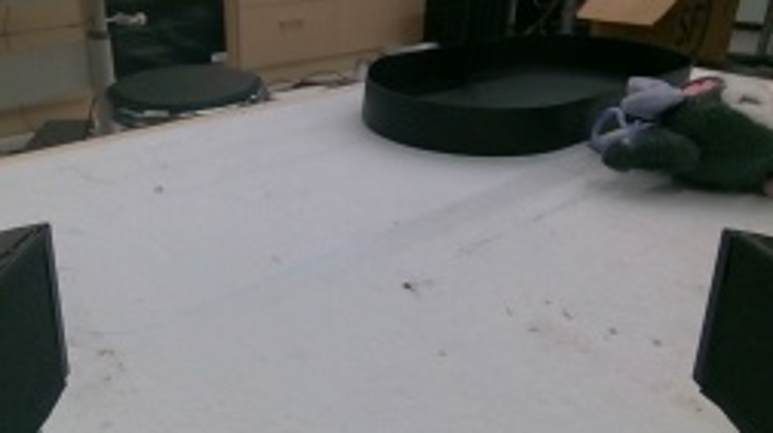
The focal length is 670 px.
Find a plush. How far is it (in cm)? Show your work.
Location: (743, 133)
Endpoints: (741, 189), (748, 82)
Size in the image = √((748 - 741)² + (189 - 82)²) = 107 px
Real size ≈ 5.4 cm
Depth = focal length × real size / size in the image = 670 × 5.4 / 107 = 33.8 cm
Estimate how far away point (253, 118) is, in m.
0.469
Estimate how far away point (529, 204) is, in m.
0.334
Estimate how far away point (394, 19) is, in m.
3.296
